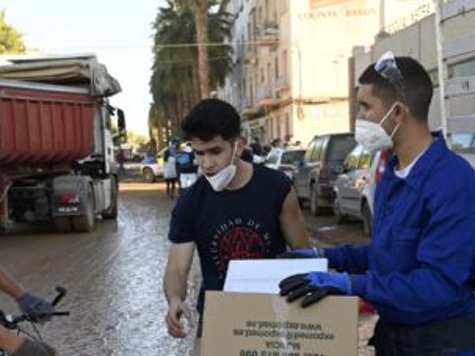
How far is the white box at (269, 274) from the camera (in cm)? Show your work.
Endpoints: (226, 271), (326, 271)
Real span ≈ 31.3 cm
Apparent span = 326 - 226 = 100 px
Focal length ≈ 930 px
Distance from the camera = focal length × real span / apparent span = 930 × 31.3 / 100 = 291.1 cm
